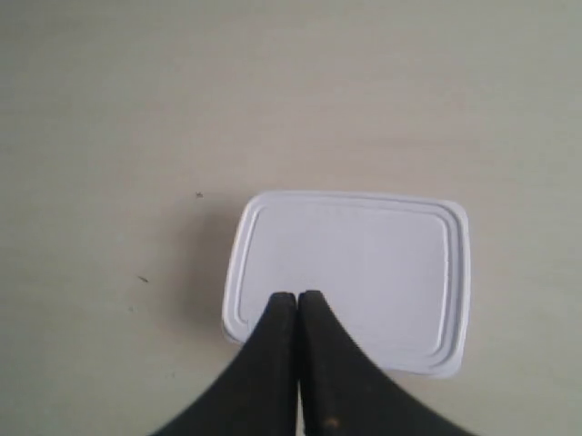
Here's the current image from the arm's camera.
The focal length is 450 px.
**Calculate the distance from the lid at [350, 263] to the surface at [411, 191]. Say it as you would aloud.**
Twelve centimetres.

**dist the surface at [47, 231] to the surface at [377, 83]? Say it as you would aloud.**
Forty-two centimetres.

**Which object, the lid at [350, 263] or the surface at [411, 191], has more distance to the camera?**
The surface at [411, 191].

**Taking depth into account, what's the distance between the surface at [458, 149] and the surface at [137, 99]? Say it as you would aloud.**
Forty centimetres.

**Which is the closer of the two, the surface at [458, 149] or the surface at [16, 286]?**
The surface at [458, 149].

